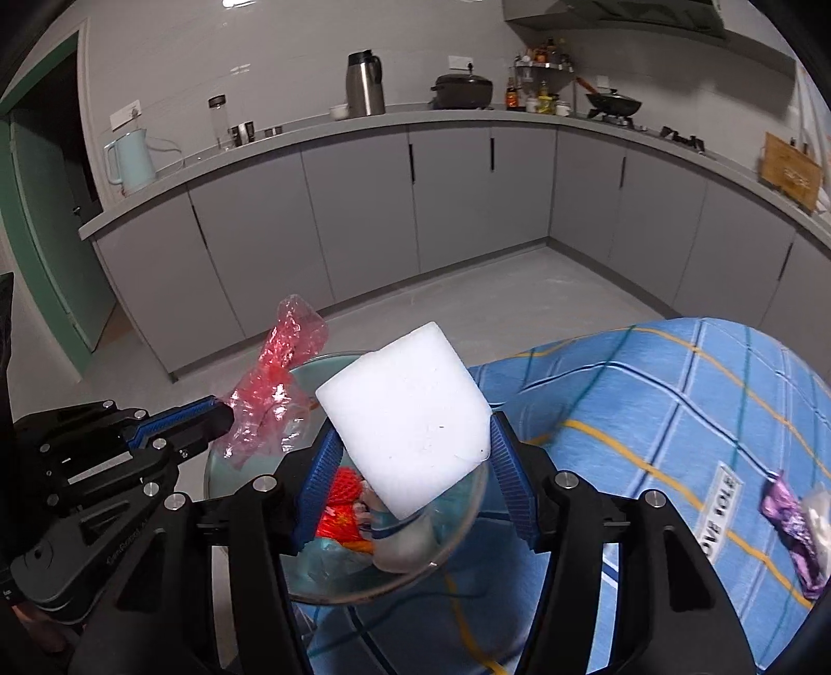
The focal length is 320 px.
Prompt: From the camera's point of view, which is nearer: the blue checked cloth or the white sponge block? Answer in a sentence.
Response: When the blue checked cloth and the white sponge block are compared by distance to the camera, the closer is the white sponge block.

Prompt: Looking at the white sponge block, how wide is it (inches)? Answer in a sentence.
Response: In reality, the white sponge block is 2.1 inches wide.

